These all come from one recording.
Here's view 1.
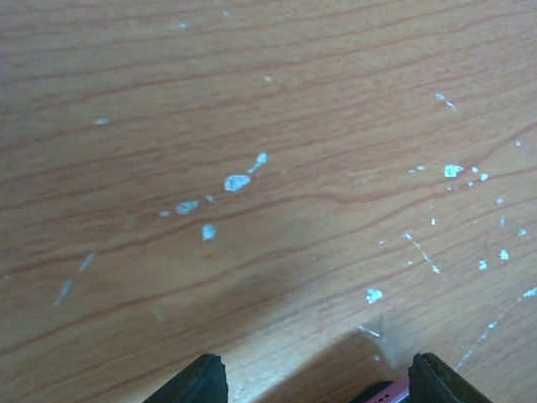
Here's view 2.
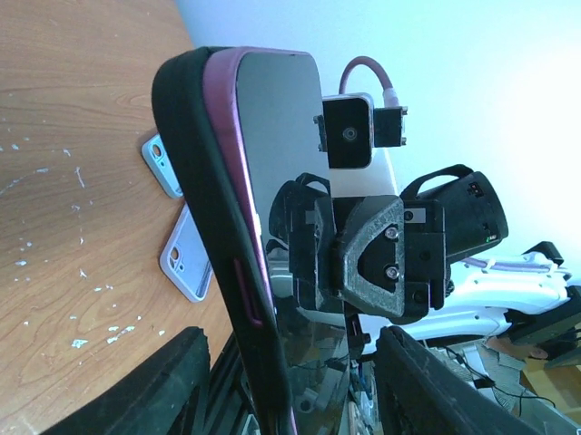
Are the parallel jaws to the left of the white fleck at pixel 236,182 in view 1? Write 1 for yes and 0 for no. 0
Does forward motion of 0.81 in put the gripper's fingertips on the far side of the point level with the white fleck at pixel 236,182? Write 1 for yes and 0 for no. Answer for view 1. 0
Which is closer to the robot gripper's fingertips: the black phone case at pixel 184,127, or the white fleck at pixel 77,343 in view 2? black phone case
